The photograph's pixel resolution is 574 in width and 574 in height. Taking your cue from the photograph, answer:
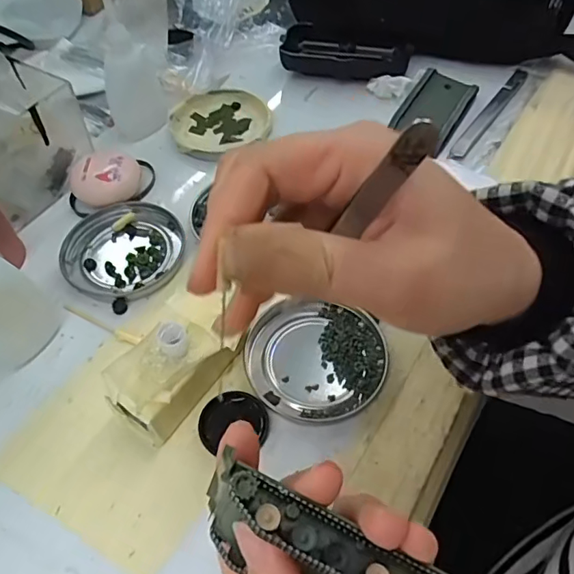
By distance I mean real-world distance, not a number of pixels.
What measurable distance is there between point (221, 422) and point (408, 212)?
16.2 cm

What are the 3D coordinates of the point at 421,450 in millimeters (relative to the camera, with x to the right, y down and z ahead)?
(70, 85, 269)

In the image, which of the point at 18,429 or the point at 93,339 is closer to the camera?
the point at 18,429

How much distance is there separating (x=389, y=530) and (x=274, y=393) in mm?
132

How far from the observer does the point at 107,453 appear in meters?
0.269

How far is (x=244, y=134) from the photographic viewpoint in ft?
1.361

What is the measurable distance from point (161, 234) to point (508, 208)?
226 mm

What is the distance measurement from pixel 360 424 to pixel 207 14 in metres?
0.404

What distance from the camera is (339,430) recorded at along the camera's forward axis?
0.273 metres

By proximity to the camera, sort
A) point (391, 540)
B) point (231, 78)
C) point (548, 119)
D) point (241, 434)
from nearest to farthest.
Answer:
point (391, 540) < point (241, 434) < point (548, 119) < point (231, 78)

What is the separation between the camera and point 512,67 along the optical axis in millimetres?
460

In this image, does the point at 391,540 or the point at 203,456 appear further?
the point at 203,456

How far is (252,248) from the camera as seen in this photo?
0.146 m

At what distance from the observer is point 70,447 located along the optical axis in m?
0.271

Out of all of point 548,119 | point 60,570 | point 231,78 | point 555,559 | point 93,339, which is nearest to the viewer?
point 60,570

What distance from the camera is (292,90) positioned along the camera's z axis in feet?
1.449

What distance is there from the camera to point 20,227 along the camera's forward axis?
0.370m

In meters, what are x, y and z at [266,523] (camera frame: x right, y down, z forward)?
(-0.006, 0.073, 0.159)

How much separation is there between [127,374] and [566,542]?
0.240m

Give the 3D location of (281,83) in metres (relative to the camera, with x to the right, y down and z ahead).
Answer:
(-0.005, -0.179, 0.453)

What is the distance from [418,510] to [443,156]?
10.03 inches

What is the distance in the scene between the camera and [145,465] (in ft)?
0.872

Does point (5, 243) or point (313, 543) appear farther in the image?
point (5, 243)
